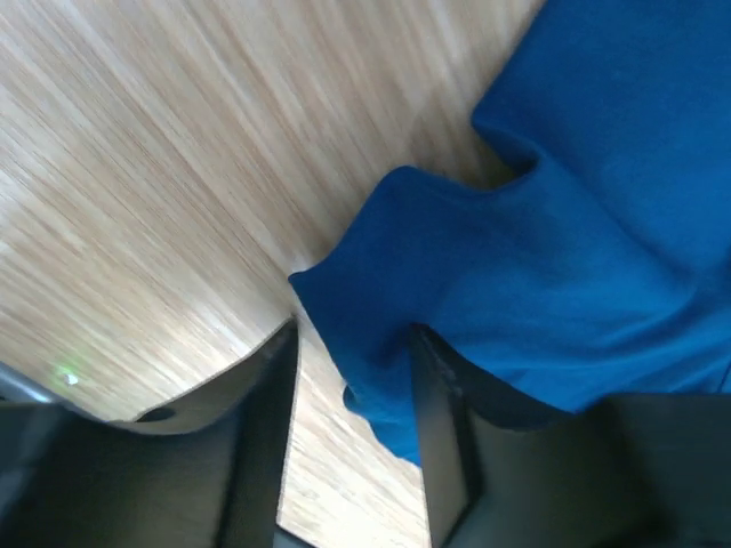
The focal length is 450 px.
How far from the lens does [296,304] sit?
0.476 ft

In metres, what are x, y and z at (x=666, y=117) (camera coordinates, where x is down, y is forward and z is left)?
(-0.041, 0.115, -0.078)

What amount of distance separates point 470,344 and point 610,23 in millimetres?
96

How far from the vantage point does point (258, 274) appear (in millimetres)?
136

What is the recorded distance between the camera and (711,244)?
0.141m

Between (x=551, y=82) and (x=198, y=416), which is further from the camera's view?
(x=551, y=82)

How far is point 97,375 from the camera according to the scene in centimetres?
15.6

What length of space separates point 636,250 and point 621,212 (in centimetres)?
1.3

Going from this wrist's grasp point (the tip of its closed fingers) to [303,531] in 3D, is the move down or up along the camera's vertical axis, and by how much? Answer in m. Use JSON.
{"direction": "down", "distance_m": 0.126}

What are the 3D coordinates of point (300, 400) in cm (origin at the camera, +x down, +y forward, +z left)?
(4.9, 17.7, 2.6)

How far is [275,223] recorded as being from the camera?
12.6 cm

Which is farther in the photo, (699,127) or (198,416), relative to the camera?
(699,127)

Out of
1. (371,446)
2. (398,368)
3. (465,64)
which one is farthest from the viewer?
(371,446)

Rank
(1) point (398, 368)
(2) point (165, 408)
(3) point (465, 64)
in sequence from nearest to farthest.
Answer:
1. (2) point (165, 408)
2. (3) point (465, 64)
3. (1) point (398, 368)

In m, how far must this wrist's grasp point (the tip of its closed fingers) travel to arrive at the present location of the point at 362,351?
0.009

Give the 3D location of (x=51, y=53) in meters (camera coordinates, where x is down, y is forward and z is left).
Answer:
(-0.048, 0.094, 0.067)

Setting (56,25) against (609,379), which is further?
(609,379)

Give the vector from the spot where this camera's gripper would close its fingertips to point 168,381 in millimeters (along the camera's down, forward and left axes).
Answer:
(20, 12, 68)

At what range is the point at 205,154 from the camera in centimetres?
11.1

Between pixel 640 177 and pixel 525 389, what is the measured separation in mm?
88

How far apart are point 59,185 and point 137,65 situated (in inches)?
1.53

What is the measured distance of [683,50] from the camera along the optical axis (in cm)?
10.6

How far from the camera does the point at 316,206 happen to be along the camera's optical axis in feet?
0.406

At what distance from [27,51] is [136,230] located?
0.150ft

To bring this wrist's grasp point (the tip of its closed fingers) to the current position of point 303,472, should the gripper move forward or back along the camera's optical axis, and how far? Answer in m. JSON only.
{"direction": "forward", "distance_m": 0.063}

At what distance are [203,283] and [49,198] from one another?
4.5 centimetres

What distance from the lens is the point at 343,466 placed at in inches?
8.32
